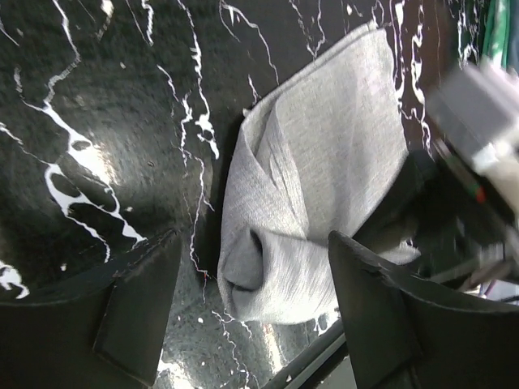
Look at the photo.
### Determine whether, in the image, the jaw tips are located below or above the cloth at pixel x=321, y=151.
In the image, the jaw tips are below the cloth at pixel x=321, y=151.

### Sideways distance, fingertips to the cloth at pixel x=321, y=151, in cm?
I'd say 4.9 centimetres right.

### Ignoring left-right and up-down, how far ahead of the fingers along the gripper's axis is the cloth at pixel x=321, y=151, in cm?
10.7 centimetres along the approach axis.

